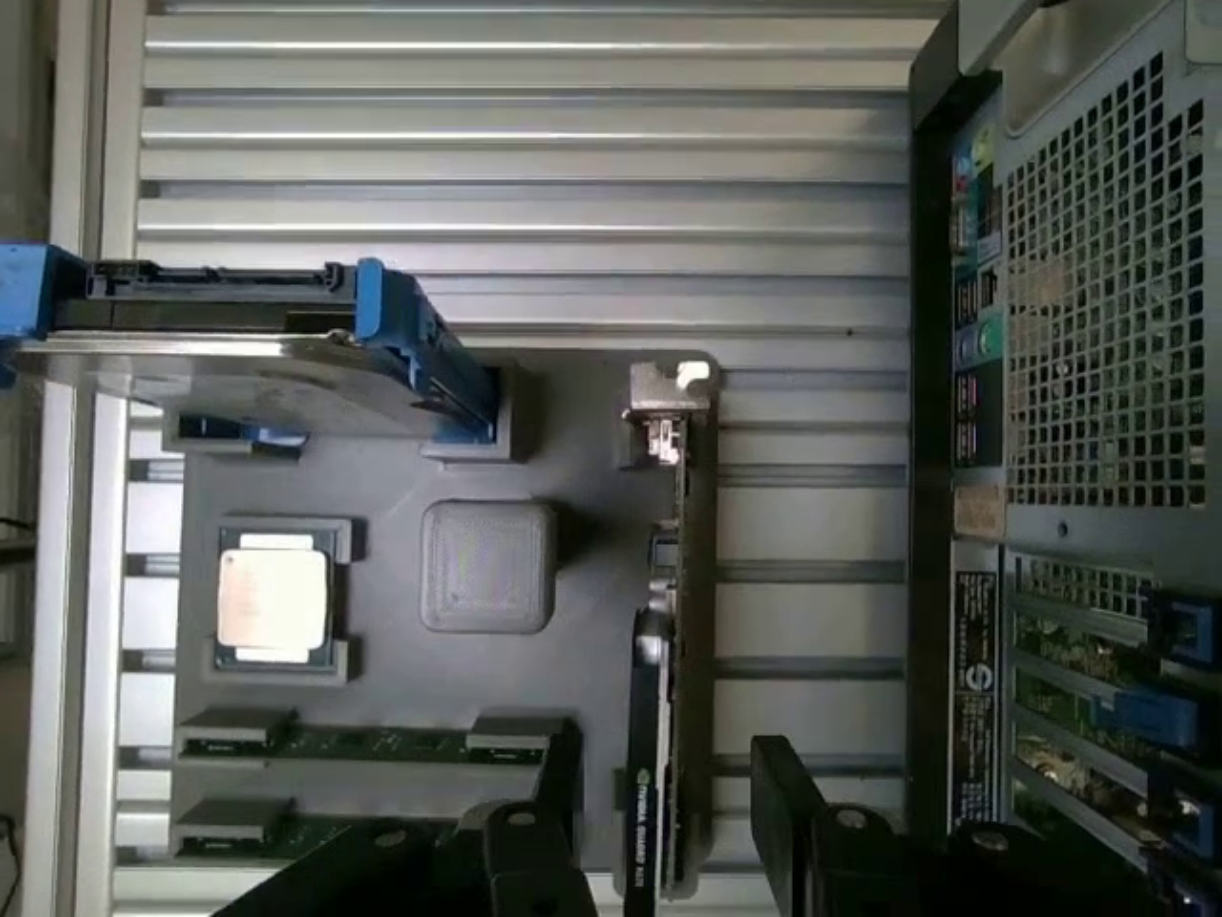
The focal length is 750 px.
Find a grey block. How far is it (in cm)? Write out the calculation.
Position in the image: (487, 566)
Endpoints: (421, 566), (556, 566)
Size in the image = 556 - 421 = 135 px
Actual size ~ 3.0 cm
Distance = focal length * actual size / size in the image = 750 * 3.0 / 135 = 16.7 cm
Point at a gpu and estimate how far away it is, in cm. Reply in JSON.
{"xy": [673, 631], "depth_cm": 22.9}
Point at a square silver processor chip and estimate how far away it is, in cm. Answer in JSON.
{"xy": [270, 597], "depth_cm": 29.0}
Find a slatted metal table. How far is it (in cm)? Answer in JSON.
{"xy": [514, 155], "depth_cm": 32.0}
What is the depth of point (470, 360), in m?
0.231
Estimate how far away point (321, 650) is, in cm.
29.3
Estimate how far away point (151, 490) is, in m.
0.313
